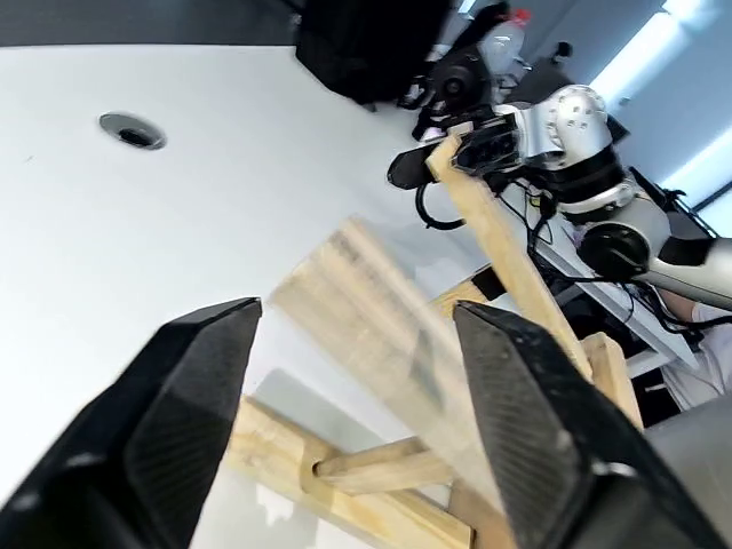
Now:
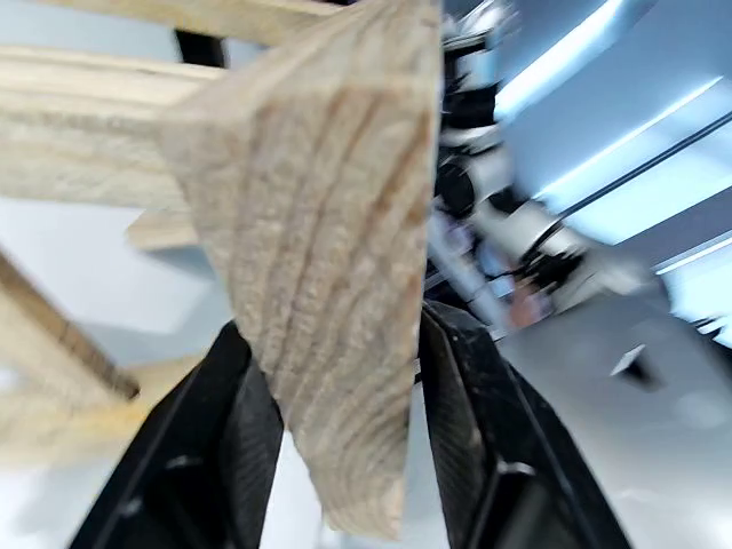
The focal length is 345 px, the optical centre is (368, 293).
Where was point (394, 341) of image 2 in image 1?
moved
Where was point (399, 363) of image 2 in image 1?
moved
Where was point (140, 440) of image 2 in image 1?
on the gripper
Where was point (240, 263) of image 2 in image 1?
moved
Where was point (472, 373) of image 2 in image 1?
on the gripper
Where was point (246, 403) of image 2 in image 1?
on the gripper
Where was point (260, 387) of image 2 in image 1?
on the gripper
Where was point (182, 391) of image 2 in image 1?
on the gripper
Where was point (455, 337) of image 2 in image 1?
on the gripper
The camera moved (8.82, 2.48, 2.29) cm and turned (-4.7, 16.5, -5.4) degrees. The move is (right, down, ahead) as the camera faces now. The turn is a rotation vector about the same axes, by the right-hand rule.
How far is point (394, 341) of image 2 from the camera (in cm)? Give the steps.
Match in image 1: it moved, so can't triangulate
Depth: about 6.4 cm
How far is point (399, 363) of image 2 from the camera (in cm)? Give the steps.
Match in image 1: it moved, so can't triangulate
Depth: about 6.6 cm
